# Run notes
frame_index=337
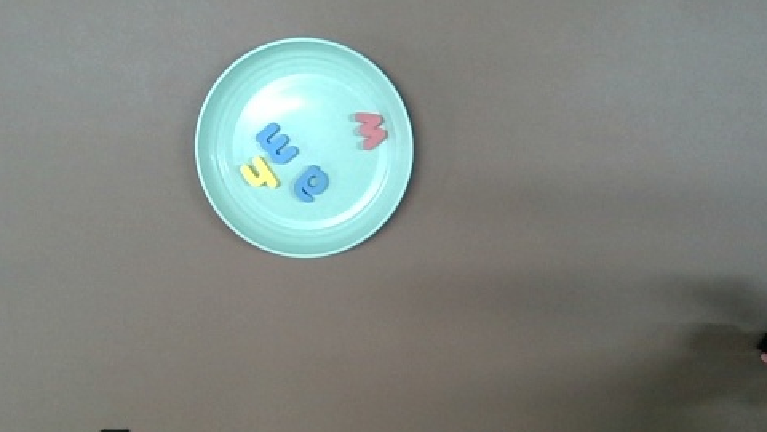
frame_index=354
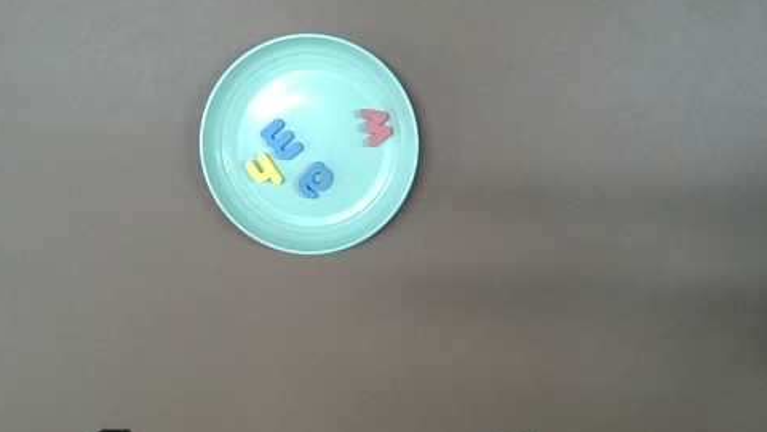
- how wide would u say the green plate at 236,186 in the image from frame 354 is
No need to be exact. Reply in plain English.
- The estimated width of the green plate at 236,186 in the image from frame 354 is 8 inches.
